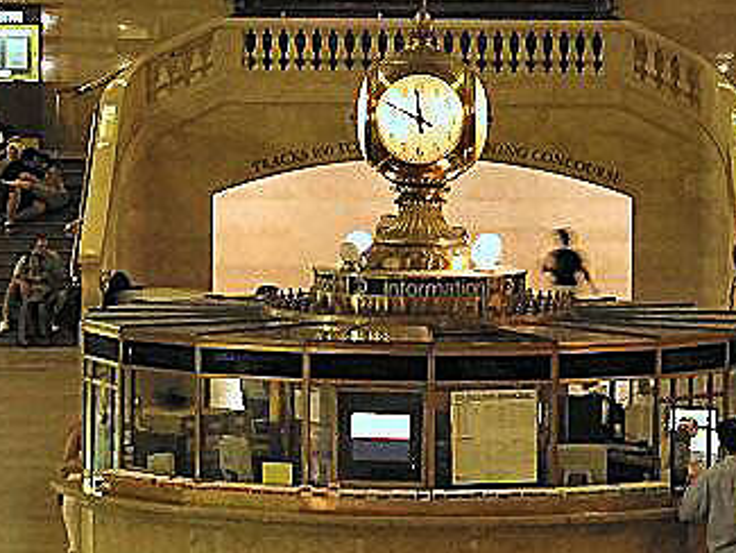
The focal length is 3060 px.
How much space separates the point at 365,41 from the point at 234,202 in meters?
2.69

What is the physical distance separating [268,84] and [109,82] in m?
1.56

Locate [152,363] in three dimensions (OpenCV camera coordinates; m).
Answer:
(-0.89, 0.36, 12.69)

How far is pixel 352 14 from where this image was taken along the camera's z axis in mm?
33530

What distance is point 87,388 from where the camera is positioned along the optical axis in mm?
13322

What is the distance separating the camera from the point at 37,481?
61.0 ft

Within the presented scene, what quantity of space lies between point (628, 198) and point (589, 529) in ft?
63.4

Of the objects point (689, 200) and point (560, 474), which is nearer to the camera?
point (560, 474)

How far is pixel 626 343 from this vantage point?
12524mm

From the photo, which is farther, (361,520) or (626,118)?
(626,118)

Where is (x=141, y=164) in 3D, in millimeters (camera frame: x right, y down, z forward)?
(-2213, -1096, 29878)

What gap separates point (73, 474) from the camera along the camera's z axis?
44.6 ft

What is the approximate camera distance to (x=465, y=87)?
13493 mm

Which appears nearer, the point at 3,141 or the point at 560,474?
the point at 560,474

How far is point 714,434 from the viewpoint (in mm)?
12993

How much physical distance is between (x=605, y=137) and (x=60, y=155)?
5.85 meters

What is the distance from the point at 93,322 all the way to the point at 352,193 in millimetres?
18807

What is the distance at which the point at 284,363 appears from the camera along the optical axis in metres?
12.3

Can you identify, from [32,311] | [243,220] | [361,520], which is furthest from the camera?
[243,220]

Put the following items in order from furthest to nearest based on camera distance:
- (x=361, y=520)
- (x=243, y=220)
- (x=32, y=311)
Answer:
(x=243, y=220) > (x=32, y=311) > (x=361, y=520)

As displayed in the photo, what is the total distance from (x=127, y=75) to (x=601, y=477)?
17.1m

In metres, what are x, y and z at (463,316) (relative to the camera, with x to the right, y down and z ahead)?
(0.41, 0.17, 13.20)

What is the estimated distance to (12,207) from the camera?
2918 centimetres
